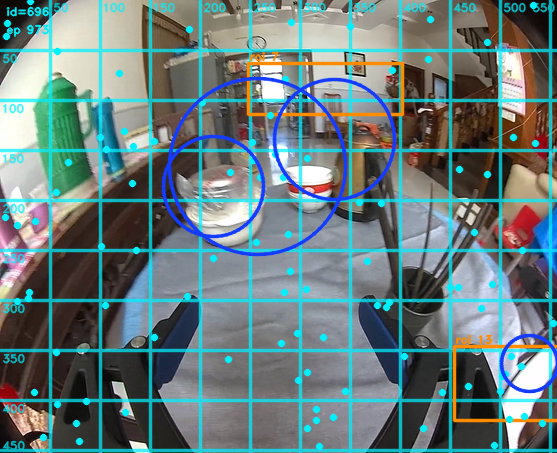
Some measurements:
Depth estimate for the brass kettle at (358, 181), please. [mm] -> 471
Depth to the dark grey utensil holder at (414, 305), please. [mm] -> 243
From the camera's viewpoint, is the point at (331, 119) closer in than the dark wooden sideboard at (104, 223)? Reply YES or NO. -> NO
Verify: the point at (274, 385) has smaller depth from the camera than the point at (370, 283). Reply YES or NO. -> YES
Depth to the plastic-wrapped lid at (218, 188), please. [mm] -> 394
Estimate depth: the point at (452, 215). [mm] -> 1603
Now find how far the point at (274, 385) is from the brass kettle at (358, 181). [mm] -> 451
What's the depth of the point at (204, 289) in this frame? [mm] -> 379
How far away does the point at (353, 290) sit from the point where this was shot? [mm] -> 355
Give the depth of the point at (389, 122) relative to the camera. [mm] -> 3897
